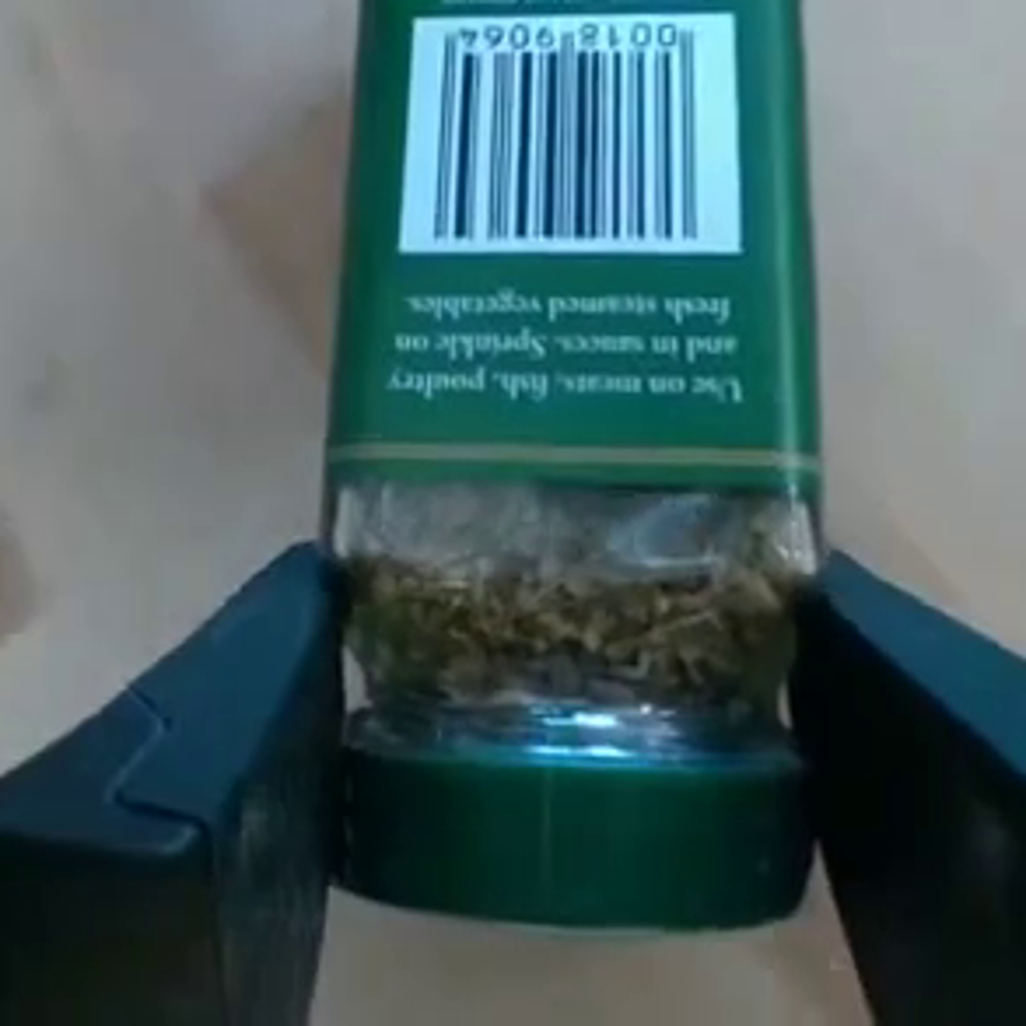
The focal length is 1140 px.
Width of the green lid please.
about 13 mm
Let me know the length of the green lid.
about 37 mm
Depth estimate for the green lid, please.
about 86 mm
